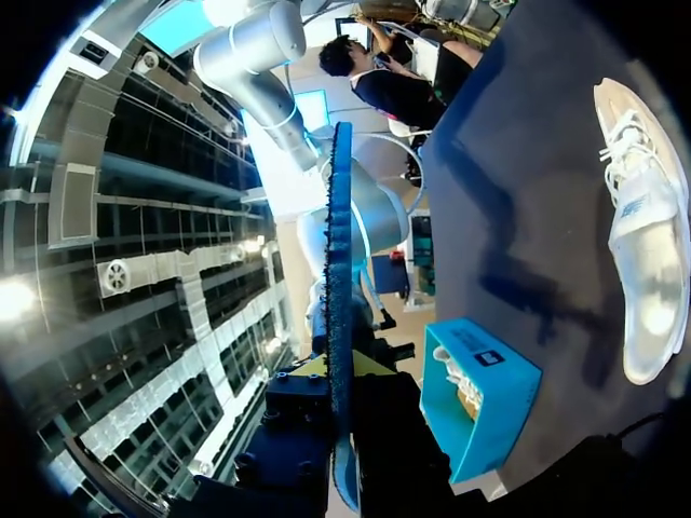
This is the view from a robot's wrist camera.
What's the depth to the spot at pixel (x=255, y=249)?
7663 millimeters
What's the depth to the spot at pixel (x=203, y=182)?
4968 millimeters
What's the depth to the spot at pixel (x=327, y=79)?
1728 millimeters
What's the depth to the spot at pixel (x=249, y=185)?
7124 millimeters
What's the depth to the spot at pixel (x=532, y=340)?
303 millimeters
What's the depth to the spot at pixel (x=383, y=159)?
2014 millimeters
